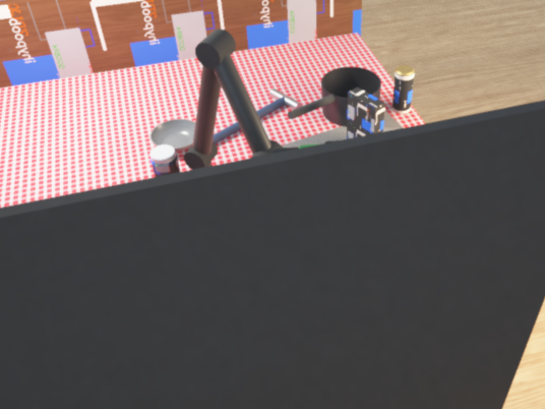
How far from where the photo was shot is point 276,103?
1.78 meters

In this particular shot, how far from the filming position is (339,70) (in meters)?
1.77

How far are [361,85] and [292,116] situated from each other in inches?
13.29

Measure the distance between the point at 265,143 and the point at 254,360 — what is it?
42.2 centimetres

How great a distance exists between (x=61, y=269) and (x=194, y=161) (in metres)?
0.59

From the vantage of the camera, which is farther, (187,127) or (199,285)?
(187,127)

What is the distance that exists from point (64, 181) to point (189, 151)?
1.274 ft

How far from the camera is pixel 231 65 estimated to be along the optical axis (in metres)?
1.22

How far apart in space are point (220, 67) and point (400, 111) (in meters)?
0.70

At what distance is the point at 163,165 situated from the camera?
4.710ft

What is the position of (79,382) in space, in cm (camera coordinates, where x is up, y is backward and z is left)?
(-29.8, -106.9, 32.2)

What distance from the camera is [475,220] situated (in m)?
1.05

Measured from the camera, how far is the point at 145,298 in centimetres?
97.4

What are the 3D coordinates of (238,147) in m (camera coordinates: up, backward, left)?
(0.156, -1.679, 0.091)

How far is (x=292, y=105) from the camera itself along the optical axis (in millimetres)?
1778

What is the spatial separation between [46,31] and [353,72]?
907 millimetres

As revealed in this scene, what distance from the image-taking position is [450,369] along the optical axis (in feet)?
4.58

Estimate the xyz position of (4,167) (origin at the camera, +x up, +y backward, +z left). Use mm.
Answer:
(96, -1672, 691)

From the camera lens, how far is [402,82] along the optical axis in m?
1.68
